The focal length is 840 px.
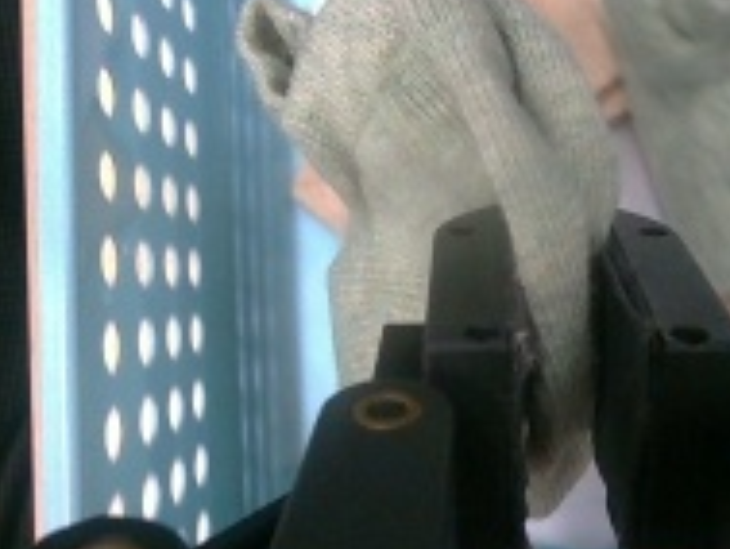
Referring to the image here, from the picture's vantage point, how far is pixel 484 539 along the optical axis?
8.0cm

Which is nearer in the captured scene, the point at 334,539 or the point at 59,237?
the point at 334,539

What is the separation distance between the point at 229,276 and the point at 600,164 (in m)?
0.127

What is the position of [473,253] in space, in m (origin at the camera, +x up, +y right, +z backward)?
(0.002, 0.012, -0.094)

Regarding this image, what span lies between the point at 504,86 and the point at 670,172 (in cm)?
8.8

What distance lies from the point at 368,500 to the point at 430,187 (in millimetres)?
64

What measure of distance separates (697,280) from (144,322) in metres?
0.114

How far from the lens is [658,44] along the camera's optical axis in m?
0.159

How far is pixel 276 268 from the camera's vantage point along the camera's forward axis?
0.219 metres

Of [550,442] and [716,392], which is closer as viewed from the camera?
[716,392]

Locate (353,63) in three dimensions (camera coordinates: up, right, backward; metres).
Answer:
(0.030, -0.001, -0.119)

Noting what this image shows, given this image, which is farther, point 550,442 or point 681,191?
point 681,191

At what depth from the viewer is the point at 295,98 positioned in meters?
0.127

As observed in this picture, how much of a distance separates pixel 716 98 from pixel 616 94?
26 millimetres

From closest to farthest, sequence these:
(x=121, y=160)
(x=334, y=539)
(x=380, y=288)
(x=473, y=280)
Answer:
(x=334, y=539) → (x=473, y=280) → (x=380, y=288) → (x=121, y=160)

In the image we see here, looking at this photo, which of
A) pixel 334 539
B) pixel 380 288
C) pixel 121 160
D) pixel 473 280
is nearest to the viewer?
pixel 334 539

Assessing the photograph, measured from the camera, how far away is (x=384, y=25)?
0.374 ft

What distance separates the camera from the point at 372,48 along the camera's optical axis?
0.116 metres

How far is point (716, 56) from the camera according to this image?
0.160 m

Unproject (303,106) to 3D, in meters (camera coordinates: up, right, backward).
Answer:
(0.025, -0.009, -0.127)

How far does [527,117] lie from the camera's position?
105 millimetres

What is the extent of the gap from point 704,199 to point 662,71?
0.030 meters

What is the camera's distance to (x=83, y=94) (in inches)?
5.77
